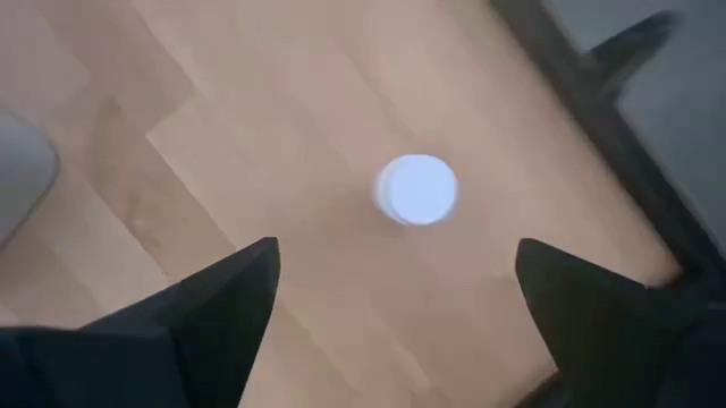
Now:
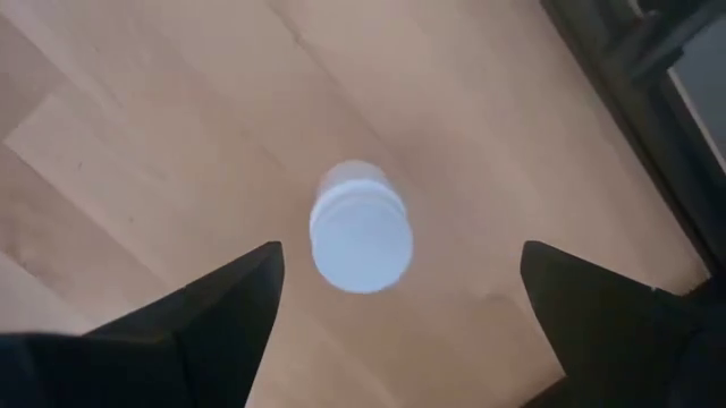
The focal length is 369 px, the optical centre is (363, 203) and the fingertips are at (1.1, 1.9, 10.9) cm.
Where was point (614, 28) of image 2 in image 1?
[578, 74]
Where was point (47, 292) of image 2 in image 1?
[146, 257]
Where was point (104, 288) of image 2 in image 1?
[191, 255]
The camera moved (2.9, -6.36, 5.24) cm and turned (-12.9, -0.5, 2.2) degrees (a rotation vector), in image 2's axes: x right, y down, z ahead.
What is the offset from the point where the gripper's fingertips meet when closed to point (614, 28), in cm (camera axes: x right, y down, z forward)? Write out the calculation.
In image 1: (578, 74)
Lens distortion: small
Corrected for the turn = (578, 74) rotated by (12.9, 0.5, -2.2) degrees = (601, -40)
Disparity in y = -40 - 28 = -68 px
Pixels from centre = -40 - 203 = -243 px
Depth = (focal length · move down - pixels from centre · move ahead) / disparity = (369 · (-6.36) - (-243) · 5.24) / (-68) = (-2346.84 - (-1273.32)) / (-68) = -1073.52 / (-68) = 15.8 cm
Right of the camera ≈ 10.8 cm
Down from the camera ≈ -7.7 cm
From the fingertips = (right, down, depth) - fingertips = (10.8, -7.7, 15.8) - (1.1, 1.9, 10.9) = (9.7, -9.6, 4.9) cm
Between the fingers? no
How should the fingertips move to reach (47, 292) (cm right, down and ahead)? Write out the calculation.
In image 1: (146, 257)
Lens distortion: small
Corrected for the turn = (146, 257) rotated by (12.9, 0.5, -2.2) degrees = (153, 182)
Disparity in y = 182 - 292 = -110 px
Pixels from centre = 182 - 203 = -21 px
Depth = (focal length · move down - pixels from centre · move ahead) / disparity = (369 · (-6.36) - (-21) · 5.24) / (-110) = (-2346.84 - (-110.04)) / (-110) = -2236.8 / (-110) = 20.3 cm
Right of the camera ≈ -17.7 cm
Down from the camera ≈ 5.0 cm
From the fingertips = (right, down, depth) - fingertips = (-17.7, 5.0, 20.3) - (1.1, 1.9, 10.9) = (-18.8, 3.1, 9.4) cm
Between the fingers? no
